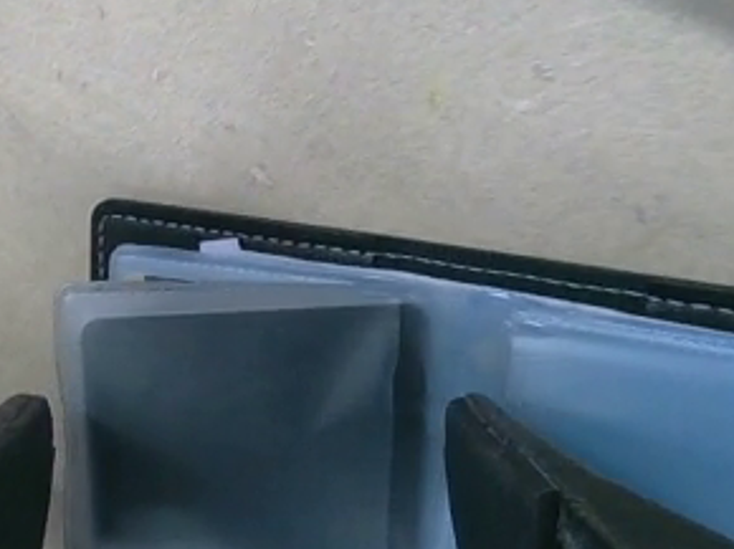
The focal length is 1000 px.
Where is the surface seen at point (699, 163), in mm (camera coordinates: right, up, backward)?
(45, 15, -141)

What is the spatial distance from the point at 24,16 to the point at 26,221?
0.041 m

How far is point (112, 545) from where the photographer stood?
151 millimetres

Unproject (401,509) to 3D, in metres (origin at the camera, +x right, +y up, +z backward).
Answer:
(0.005, -0.038, -0.160)

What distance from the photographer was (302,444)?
0.507 ft

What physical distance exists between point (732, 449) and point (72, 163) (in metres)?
0.126

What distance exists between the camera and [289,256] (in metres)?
0.167

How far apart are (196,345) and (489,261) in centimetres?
4.7

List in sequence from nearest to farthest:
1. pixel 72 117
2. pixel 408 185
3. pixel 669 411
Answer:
pixel 669 411 < pixel 408 185 < pixel 72 117

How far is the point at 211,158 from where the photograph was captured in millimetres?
175

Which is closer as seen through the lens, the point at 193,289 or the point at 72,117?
the point at 193,289

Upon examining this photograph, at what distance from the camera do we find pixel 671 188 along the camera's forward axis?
144 millimetres

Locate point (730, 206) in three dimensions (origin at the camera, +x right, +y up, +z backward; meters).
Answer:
(0.049, 0.009, -0.141)

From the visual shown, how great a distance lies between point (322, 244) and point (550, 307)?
0.129 feet

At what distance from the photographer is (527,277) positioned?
0.155 meters

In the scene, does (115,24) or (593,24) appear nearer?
(593,24)

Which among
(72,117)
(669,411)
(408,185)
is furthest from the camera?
(72,117)

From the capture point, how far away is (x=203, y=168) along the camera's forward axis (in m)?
0.177

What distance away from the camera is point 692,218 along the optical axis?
0.143 meters

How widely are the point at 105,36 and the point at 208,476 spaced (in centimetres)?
8.4

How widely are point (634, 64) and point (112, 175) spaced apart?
9.6 centimetres

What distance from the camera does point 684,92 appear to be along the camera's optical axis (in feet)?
0.461
